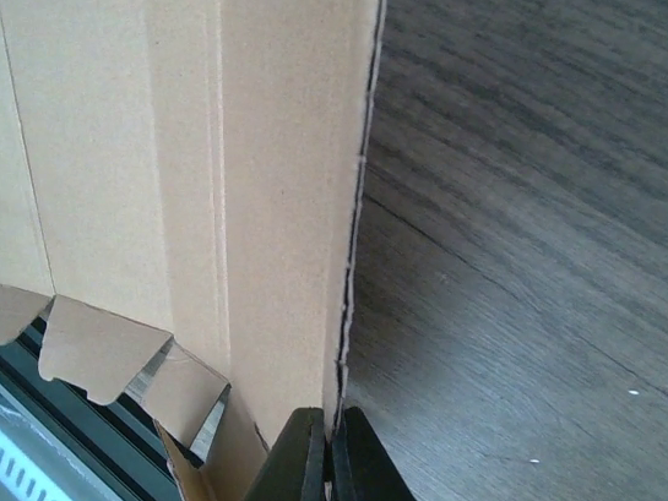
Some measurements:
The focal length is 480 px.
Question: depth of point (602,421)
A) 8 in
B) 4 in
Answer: A

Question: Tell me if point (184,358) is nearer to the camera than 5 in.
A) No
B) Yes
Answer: A

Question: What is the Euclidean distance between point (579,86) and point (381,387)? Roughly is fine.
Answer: 6 in

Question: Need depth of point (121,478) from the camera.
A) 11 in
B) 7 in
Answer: A

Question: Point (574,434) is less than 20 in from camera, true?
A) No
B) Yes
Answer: B

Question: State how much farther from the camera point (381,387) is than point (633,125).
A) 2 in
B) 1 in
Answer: A

